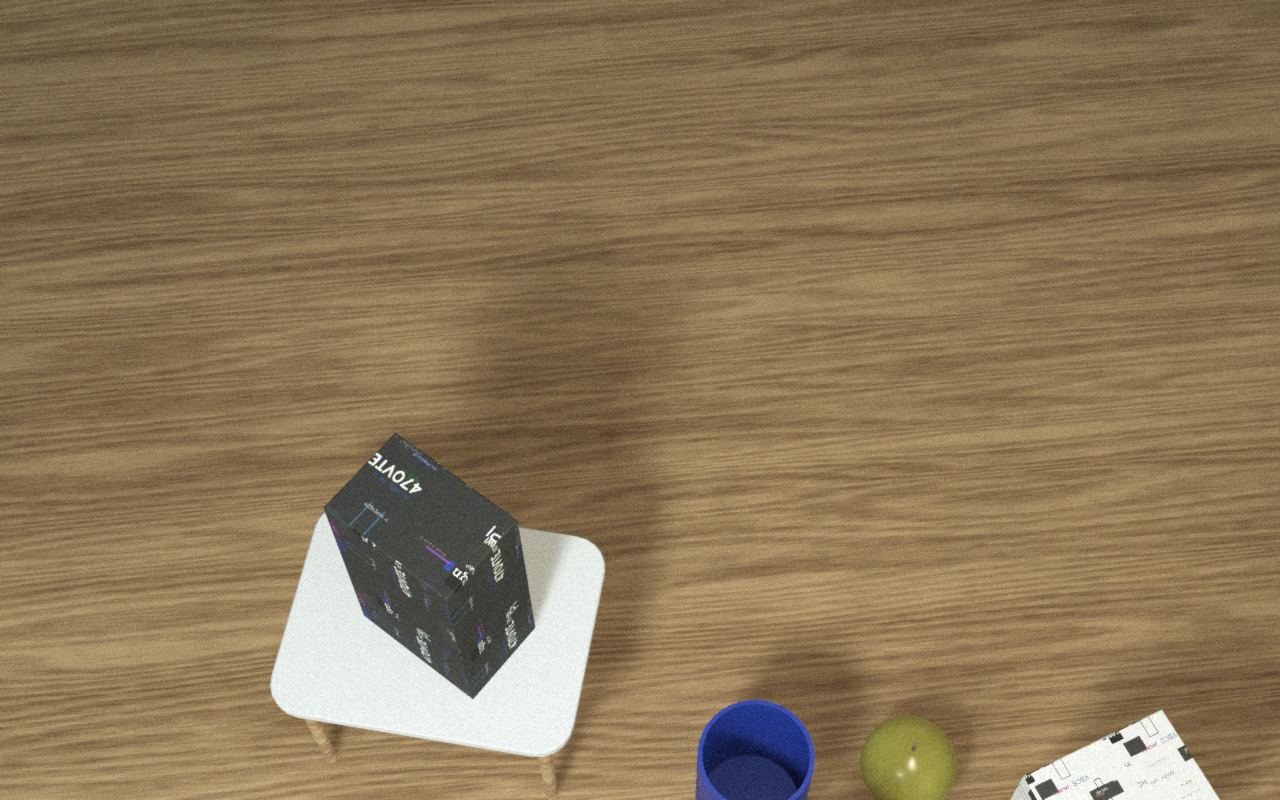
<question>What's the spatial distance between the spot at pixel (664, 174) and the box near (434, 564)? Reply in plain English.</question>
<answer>Around 58.6cm.</answer>
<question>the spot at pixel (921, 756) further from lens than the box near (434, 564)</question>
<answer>yep</answer>
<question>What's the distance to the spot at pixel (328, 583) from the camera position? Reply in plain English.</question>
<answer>It's 117.8cm away.</answer>
